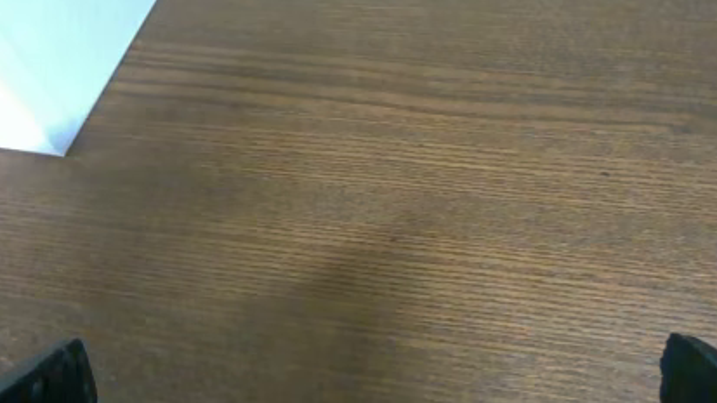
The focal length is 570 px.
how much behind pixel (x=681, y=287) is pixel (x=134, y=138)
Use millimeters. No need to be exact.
The gap is 56 mm.
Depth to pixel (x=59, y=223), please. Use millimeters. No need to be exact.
238 mm or so.
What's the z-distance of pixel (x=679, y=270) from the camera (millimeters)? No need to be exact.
Estimated at 206 mm.
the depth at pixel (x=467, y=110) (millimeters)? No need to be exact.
251 mm.
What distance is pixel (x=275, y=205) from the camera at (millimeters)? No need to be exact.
The depth is 234 mm.
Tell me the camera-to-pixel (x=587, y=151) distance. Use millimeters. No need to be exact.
Its depth is about 235 mm.
